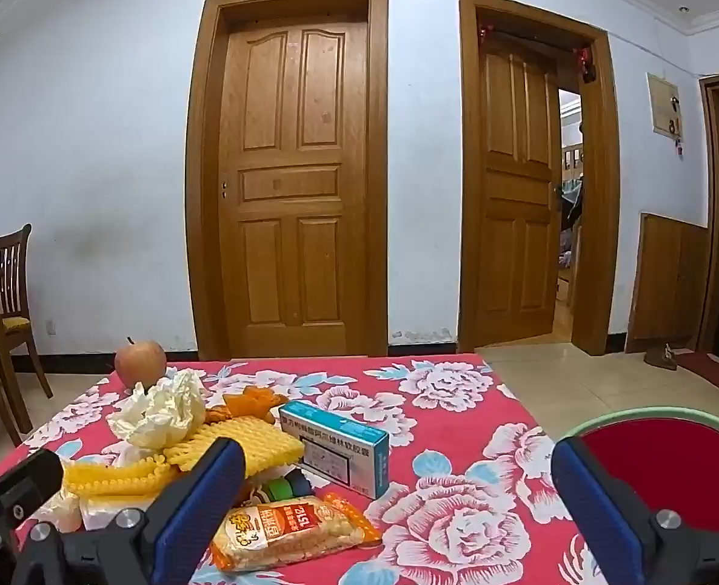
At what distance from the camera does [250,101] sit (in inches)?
69.02

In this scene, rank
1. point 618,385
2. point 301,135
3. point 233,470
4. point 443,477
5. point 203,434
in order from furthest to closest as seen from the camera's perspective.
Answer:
1. point 301,135
2. point 618,385
3. point 443,477
4. point 203,434
5. point 233,470

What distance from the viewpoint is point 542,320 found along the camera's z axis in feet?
7.367

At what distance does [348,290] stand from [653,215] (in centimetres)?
187.6

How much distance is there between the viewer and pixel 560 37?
5.175ft

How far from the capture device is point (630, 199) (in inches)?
66.50

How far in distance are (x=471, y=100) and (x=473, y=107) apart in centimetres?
4.0

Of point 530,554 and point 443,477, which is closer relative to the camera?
point 530,554

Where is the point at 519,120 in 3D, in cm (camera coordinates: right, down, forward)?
(92.7, -106.6, 192.6)

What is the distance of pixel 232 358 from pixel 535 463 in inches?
77.28

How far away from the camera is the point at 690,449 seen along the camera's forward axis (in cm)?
27.3

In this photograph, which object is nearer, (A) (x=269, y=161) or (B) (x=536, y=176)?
(A) (x=269, y=161)

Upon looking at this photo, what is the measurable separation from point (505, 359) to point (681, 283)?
54.06 inches

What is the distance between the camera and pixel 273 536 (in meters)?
0.171

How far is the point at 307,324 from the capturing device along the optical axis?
198.1cm

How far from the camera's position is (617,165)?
1.650 meters

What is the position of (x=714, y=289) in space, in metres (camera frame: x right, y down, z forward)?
(2.393, -0.111, 1.670)

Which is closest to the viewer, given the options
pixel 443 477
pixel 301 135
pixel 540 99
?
pixel 443 477

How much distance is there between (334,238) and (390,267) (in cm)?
35.7

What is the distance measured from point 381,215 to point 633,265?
1519 millimetres

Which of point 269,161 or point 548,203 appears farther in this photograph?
point 548,203

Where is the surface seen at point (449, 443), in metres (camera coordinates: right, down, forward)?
(0.076, 0.129, 0.293)

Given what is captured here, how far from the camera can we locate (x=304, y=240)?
6.248 ft
